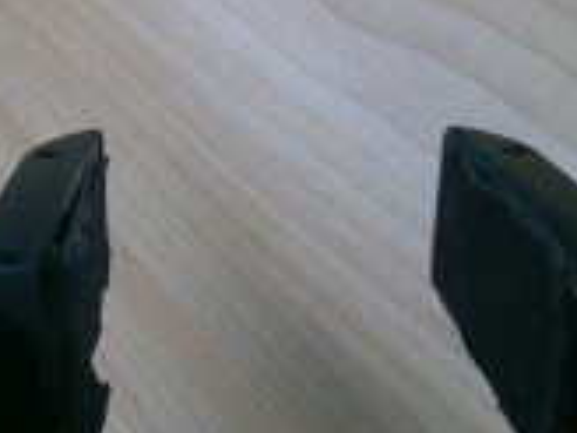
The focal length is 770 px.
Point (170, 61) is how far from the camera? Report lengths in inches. roughly 6.7 inches
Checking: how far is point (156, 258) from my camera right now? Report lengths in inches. roughly 6.0 inches
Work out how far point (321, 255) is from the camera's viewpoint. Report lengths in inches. roughly 6.0 inches
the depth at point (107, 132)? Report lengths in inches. roughly 6.4 inches
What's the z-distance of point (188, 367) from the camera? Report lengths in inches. roughly 5.7 inches
